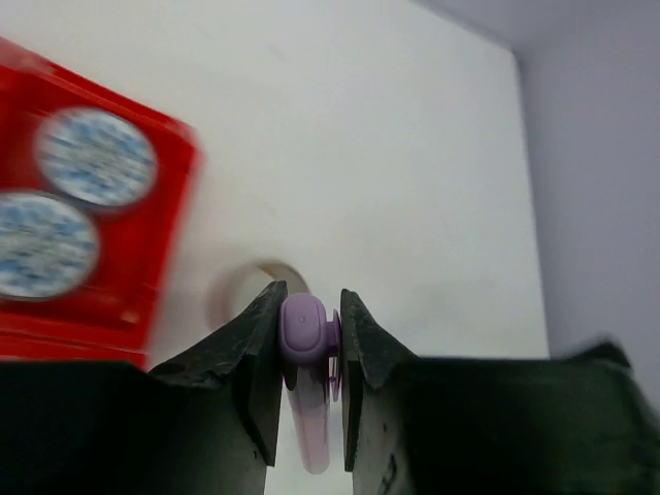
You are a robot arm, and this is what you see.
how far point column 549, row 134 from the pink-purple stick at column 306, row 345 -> About 80.8 cm, straight-line.
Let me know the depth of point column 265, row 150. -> Estimated at 40.7 cm.
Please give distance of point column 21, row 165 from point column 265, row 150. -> Estimated: 21.0 cm.
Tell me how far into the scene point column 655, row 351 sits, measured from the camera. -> 64.2 cm from the camera.
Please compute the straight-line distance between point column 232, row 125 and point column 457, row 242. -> About 36.1 cm, straight-line.
